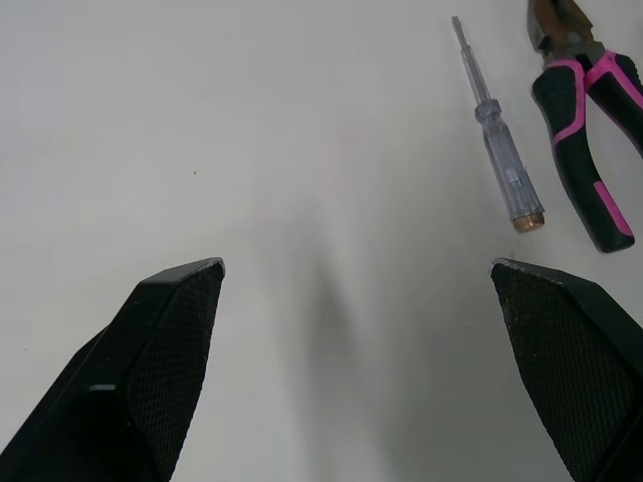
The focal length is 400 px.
how about the screwdriver @ (500, 151), is it farther than 39 centimeters from the camera
no
Compute the depth of pixel (519, 212) in camera coordinates.
18.0 centimeters
depth of pixel (476, 254)
17.9 centimeters
What is the distance between the camera and pixel (525, 64)?
21.2 centimeters
Pixel (365, 331) is how far from the screwdriver @ (500, 151)?
11.0 centimeters
the depth at pixel (365, 331)?
17.0 centimeters
